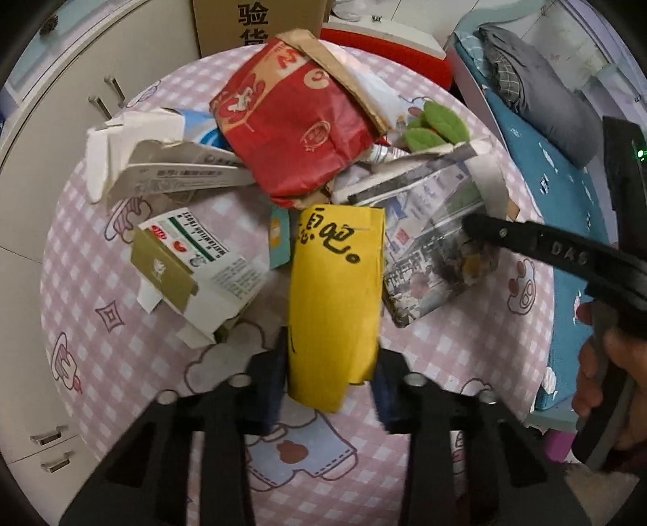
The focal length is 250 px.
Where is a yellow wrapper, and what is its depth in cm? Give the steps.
Pixel: (335, 289)
Edge pixels: (290, 305), (379, 311)
Size in pixels = √((379 - 290)² + (311 - 305)²) = 89 px
Actual size ≈ 3.5 cm
Distance from the camera = focal length × actual size / size in pixels = 250 × 3.5 / 89 = 9.8 cm
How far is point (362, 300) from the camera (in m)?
0.090
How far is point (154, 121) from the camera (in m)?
0.088
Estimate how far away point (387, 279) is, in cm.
16.6
